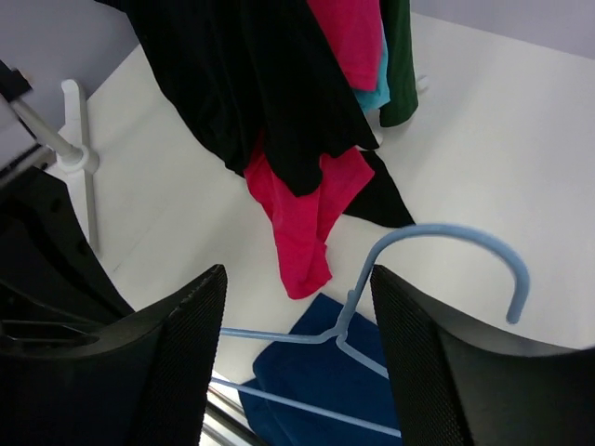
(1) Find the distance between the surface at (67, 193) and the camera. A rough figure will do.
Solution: About 18 cm.
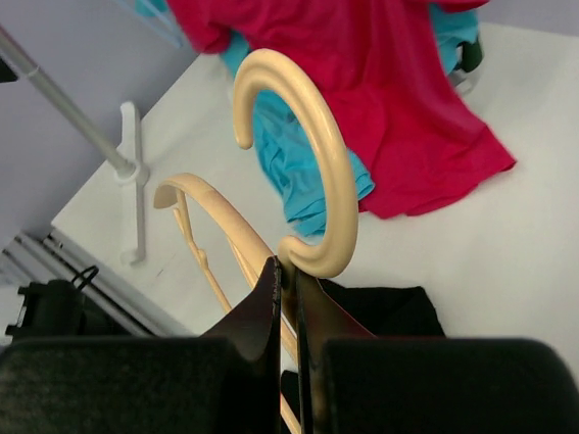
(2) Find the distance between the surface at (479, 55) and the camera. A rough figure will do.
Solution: About 55 cm.
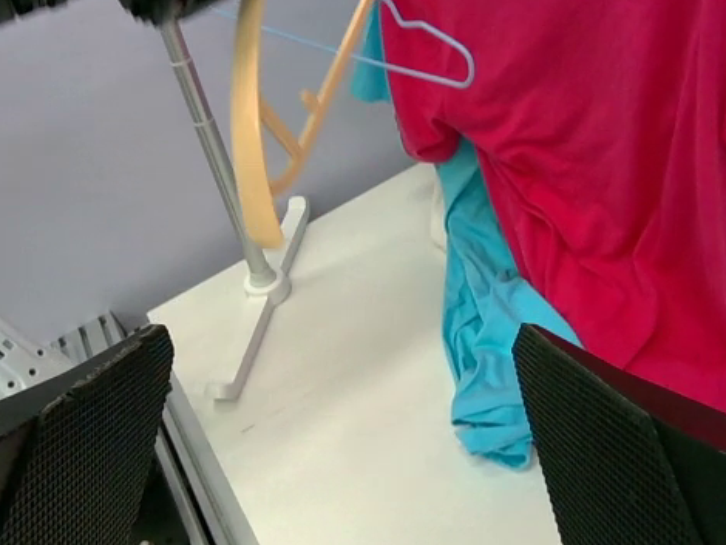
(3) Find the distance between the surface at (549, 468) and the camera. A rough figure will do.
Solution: About 13 cm.
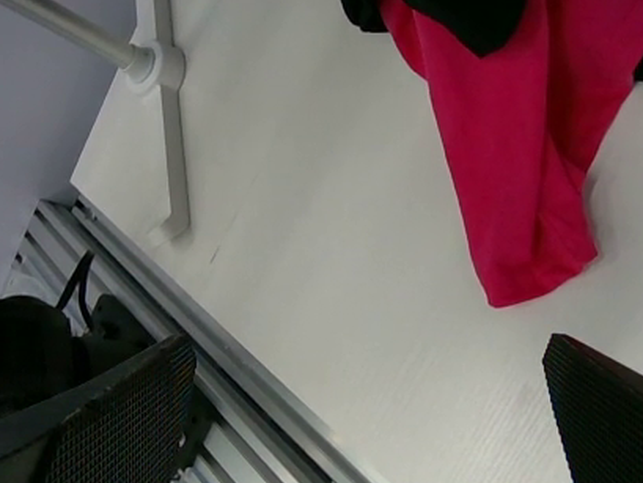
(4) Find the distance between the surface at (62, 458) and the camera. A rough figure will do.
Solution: About 9 cm.
